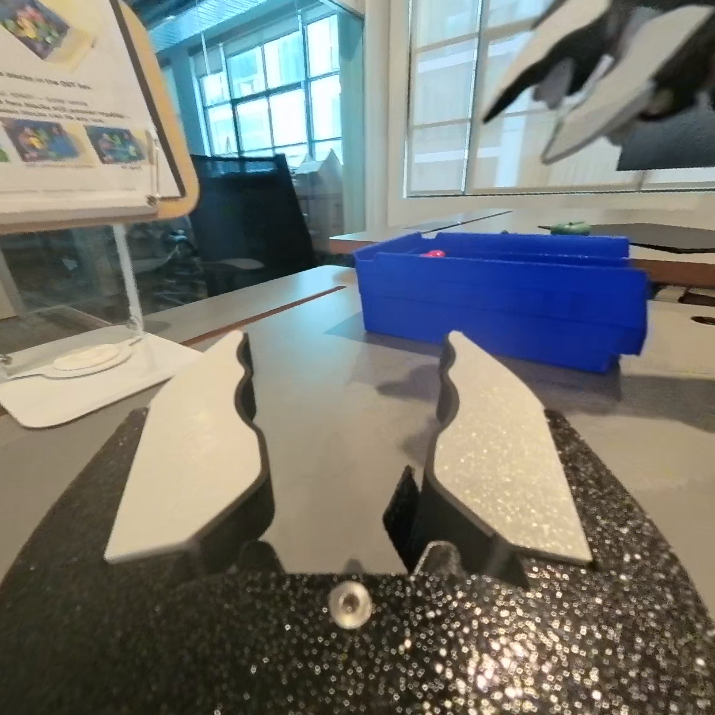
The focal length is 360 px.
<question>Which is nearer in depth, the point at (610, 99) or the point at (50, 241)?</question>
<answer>point at (610, 99)</answer>
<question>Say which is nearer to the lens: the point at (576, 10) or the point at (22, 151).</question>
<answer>point at (576, 10)</answer>
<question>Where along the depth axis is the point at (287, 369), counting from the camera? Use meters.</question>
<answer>0.376</answer>
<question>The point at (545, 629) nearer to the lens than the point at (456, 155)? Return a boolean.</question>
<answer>True</answer>
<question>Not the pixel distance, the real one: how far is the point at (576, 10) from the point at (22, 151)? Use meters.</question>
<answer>0.444</answer>
